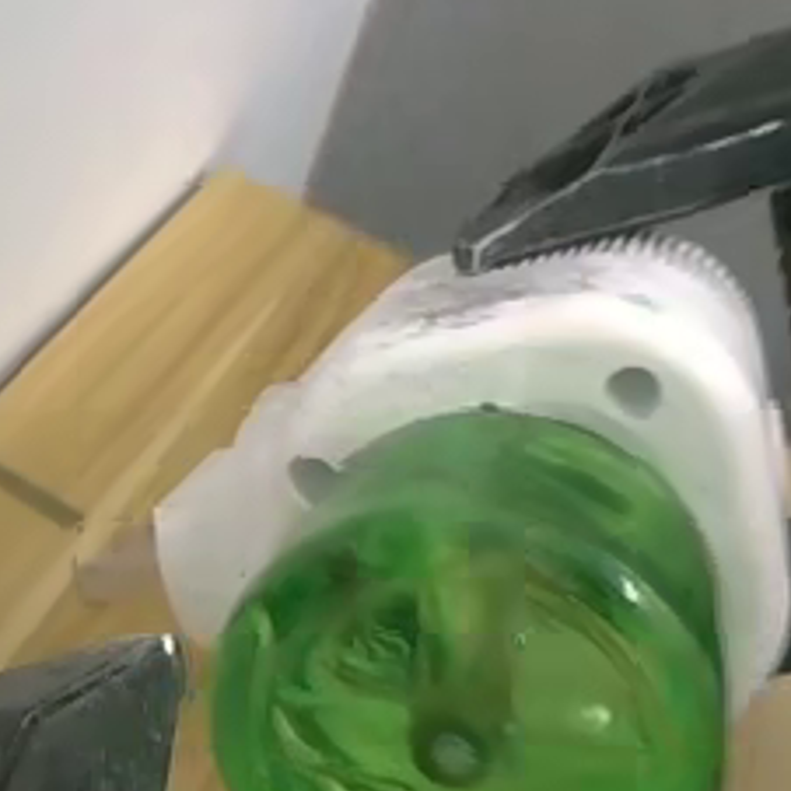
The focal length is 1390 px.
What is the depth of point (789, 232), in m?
0.188
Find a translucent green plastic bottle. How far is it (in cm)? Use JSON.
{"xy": [467, 684], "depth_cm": 11.7}
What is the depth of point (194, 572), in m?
0.152
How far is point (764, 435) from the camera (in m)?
0.142
